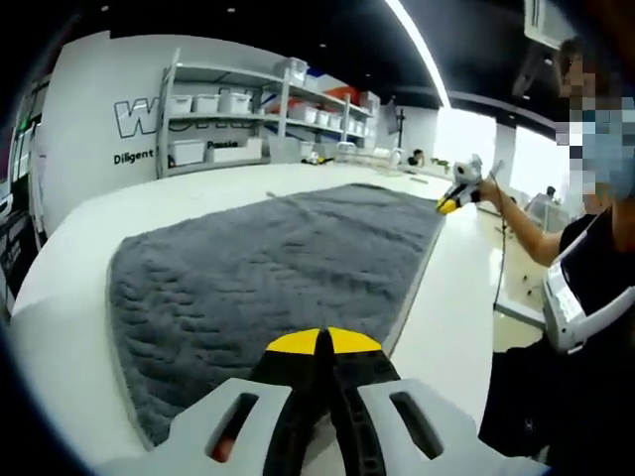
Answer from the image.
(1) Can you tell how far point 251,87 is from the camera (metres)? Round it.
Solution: About 2.42 metres.
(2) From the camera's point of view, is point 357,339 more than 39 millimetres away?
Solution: yes
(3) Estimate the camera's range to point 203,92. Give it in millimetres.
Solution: Its depth is about 1927 millimetres.
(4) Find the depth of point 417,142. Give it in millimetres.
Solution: 4997 millimetres from the camera.
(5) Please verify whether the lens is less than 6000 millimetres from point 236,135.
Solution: yes
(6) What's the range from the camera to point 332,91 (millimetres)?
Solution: Somewhere near 3808 millimetres.
